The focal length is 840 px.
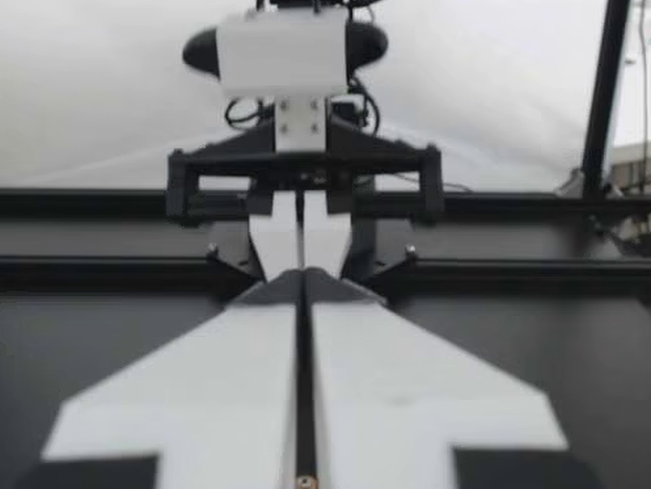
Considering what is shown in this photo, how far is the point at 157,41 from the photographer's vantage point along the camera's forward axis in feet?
3.021

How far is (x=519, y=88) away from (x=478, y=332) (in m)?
0.359

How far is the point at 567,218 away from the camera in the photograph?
900 mm

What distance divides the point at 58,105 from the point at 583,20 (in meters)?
0.589

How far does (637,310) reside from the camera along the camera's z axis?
28.82 inches

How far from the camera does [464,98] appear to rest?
94.7 cm

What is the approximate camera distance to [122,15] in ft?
2.975

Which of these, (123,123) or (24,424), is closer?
(24,424)

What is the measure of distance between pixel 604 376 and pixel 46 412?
1.371 feet

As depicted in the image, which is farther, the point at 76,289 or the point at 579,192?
the point at 579,192

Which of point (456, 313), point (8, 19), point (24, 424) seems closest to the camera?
point (24, 424)

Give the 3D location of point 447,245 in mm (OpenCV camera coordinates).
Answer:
(122, 1, 843)

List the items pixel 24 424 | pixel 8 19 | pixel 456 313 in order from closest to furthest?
pixel 24 424 < pixel 456 313 < pixel 8 19

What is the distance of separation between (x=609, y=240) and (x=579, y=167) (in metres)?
0.146

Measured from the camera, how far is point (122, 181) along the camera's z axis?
3.243 ft

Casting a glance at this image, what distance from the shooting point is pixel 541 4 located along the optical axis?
0.900m

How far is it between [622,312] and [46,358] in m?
0.485

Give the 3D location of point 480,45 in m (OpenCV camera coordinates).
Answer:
(0.169, -0.219, 0.921)

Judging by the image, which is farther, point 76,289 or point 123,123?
point 123,123

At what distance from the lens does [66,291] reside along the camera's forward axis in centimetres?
75.8

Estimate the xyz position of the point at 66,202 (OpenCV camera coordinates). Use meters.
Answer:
(-0.286, -0.046, 0.919)

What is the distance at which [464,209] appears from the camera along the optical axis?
0.914 meters

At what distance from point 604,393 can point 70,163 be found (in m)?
0.650
